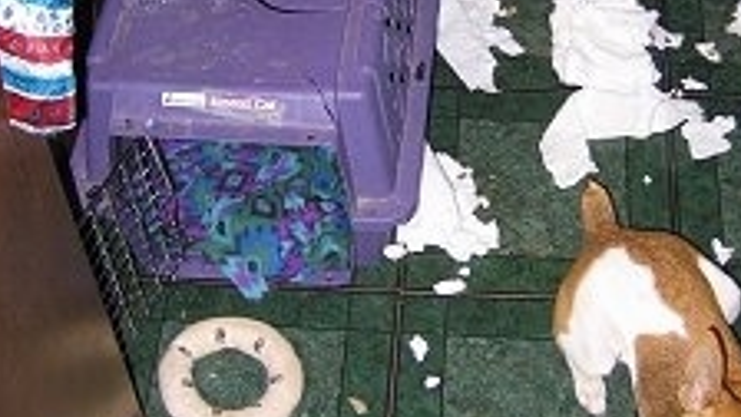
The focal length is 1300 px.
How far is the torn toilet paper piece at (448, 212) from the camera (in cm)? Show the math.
Endpoints: (447, 153), (447, 257)
Actual size ~ 16.1 cm
Apparent size = 257 - 153 = 104 px
Depth = focal length * actual size / apparent size = 1300 * 16.1 / 104 = 201.3 cm
